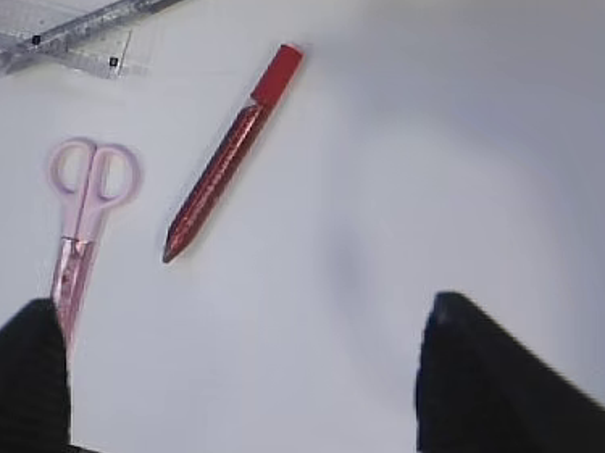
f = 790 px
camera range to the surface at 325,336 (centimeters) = 40.4
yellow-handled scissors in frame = 0
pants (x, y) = no pants in view
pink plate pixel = not found
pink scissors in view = 1
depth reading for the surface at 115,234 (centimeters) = 42.9
